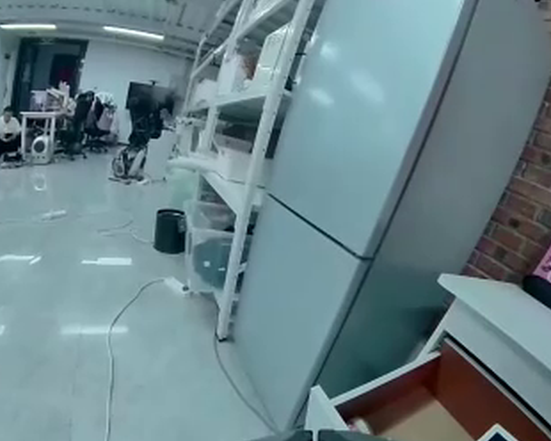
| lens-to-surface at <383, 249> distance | 543 millimetres |
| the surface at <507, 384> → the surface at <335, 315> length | 370 millimetres |
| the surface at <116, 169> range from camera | 3611 millimetres |
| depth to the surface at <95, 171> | 3662 millimetres |
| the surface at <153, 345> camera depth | 998 millimetres |
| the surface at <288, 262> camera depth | 749 millimetres |
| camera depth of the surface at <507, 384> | 265 millimetres |
